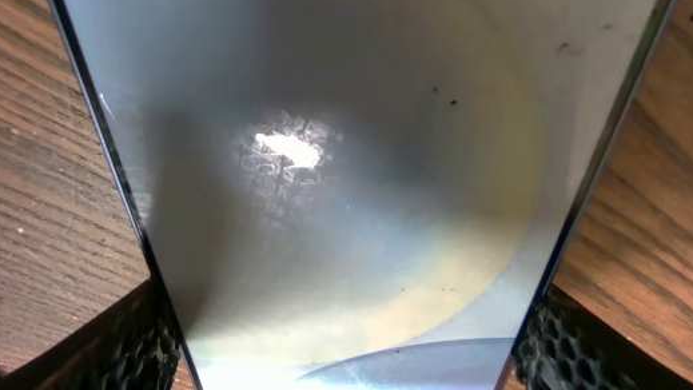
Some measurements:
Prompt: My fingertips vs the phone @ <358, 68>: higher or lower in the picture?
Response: lower

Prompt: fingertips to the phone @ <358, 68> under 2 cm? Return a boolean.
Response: false

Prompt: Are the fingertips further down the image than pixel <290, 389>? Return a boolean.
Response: false

